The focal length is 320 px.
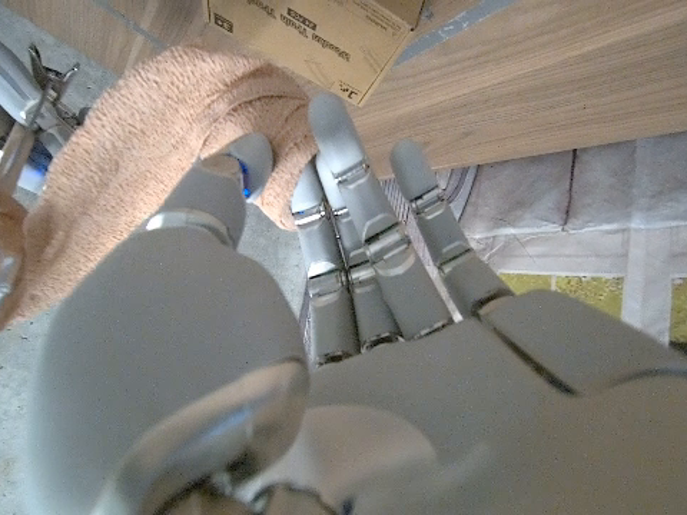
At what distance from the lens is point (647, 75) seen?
0.35m

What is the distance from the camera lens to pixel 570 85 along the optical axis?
0.39 meters

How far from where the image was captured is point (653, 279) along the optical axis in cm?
37.9

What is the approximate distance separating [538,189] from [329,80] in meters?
0.37

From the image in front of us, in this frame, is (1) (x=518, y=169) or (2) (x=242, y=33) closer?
(2) (x=242, y=33)

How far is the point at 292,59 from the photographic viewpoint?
388mm

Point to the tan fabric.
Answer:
[162, 106]

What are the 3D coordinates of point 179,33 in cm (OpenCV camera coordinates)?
(-25.8, -32.4, 50.8)

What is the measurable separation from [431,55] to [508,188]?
0.869 ft

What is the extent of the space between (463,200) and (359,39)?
0.38 m

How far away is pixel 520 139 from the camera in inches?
19.83

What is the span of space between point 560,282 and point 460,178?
0.911ft

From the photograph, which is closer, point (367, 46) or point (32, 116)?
point (32, 116)

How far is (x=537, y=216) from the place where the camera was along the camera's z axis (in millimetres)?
506

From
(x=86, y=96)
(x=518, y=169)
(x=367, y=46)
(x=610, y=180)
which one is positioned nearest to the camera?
(x=367, y=46)

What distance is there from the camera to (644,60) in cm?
34.0

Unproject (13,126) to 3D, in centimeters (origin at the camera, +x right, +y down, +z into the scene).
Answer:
(-26.6, -9.7, 25.7)

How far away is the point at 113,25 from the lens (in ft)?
1.77

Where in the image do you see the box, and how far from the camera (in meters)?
(305, 35), 0.348 meters
